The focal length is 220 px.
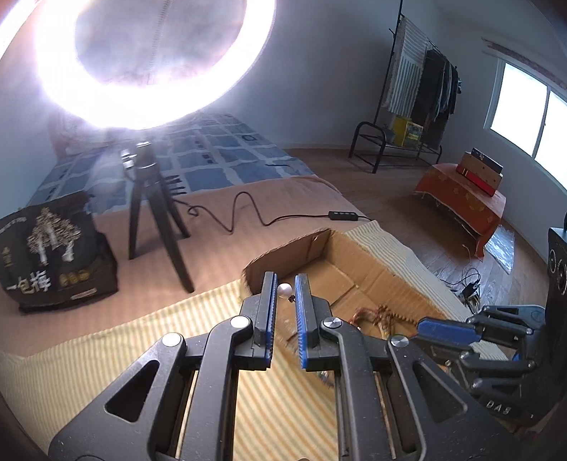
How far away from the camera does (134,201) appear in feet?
0.790

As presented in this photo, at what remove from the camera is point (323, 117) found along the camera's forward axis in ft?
5.834

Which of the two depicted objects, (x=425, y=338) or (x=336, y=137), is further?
(x=336, y=137)

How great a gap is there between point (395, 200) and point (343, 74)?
1208 millimetres

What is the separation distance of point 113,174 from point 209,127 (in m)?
0.625

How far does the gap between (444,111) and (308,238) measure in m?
2.423

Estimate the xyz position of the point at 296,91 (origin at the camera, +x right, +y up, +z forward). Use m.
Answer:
(0.100, 1.102, 1.508)

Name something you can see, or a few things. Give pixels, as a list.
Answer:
- pale tree (43, 253)

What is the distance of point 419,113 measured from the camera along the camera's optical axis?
1799 millimetres

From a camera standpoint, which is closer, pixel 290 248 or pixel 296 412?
pixel 296 412

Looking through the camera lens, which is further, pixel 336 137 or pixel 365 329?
pixel 336 137

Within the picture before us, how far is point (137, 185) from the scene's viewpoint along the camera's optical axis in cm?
22.3

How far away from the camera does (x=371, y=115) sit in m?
1.993

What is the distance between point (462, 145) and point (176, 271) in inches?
125.24

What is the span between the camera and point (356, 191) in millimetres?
1386

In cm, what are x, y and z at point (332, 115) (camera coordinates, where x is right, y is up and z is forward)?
(45.5, 105.6, 180.0)

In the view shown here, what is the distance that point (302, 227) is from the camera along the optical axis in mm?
436

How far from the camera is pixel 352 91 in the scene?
170.8 cm
